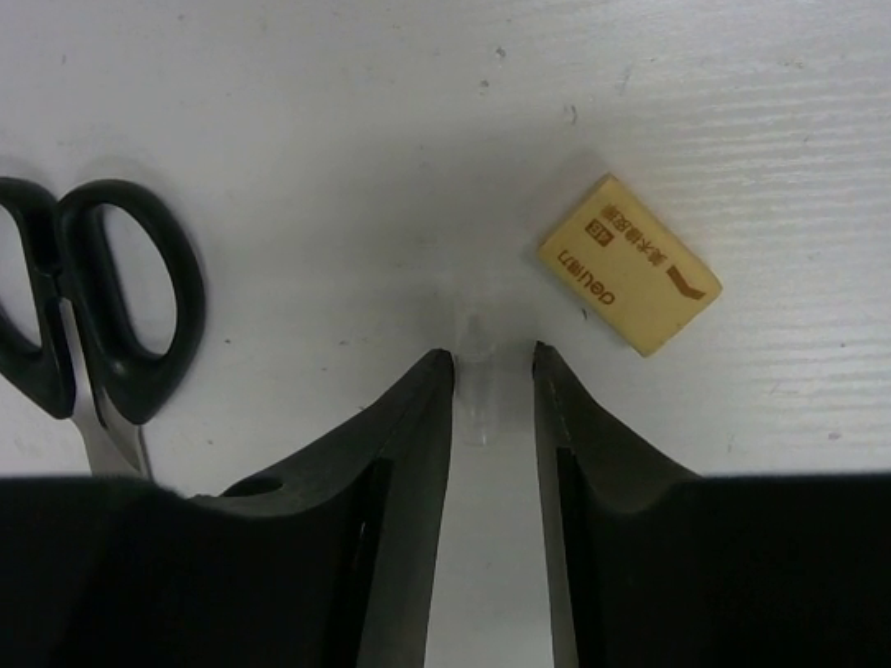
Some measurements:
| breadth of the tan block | 0.022 meters. |
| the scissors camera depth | 0.152 meters. |
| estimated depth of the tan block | 0.129 meters. |
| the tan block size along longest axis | 0.033 meters. |
